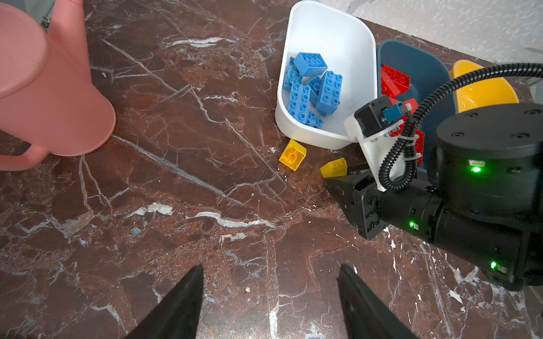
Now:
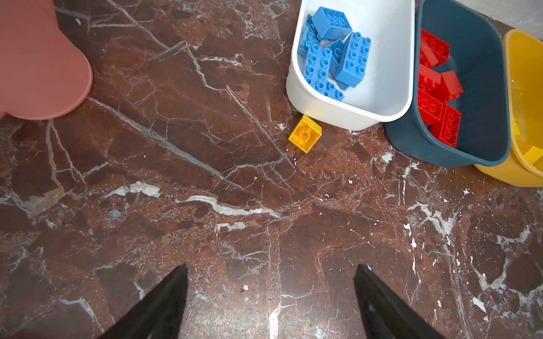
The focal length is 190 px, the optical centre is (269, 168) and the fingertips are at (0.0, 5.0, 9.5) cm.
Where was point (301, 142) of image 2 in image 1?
[290, 162]
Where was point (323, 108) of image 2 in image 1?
[305, 134]
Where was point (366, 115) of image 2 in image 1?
[340, 138]
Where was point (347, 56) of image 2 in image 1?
[323, 91]
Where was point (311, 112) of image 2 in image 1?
[297, 137]
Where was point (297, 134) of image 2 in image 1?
[286, 155]
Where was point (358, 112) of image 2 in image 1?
[333, 136]
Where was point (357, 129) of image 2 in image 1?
[336, 148]
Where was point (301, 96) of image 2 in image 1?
[286, 124]
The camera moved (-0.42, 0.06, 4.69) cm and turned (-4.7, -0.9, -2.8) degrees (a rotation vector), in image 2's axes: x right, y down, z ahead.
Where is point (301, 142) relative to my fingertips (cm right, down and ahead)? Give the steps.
Same point in image 1: (290, 162)
Lens distortion: small
Corrected for the turn = (290, 162) rotated by (4.7, 0.9, 2.8) degrees = (294, 147)
Shift in x = 294 - 301 = -7 px, too small to triangulate
Depth by eye: about 26.0 cm
Right of the camera: about 4.4 cm
Down from the camera: about -3.4 cm
From the fingertips = (right, down, depth) - fingertips = (4.4, -3.4, 26.0) - (0.0, 5.0, 9.5) = (4.4, -8.4, 16.5) cm
Between the fingers? no
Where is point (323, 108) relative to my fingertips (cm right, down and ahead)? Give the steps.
Same point in image 1: (305, 134)
Lens distortion: small, but non-square pixels can throw off triangulation
Depth by eye: about 22.9 cm
Right of the camera: about 6.5 cm
Down from the camera: about -6.7 cm
From the fingertips = (right, down, depth) - fingertips = (6.5, -6.7, 22.9) - (0.0, 5.0, 9.5) = (6.5, -11.7, 13.4) cm
Between the fingers? no
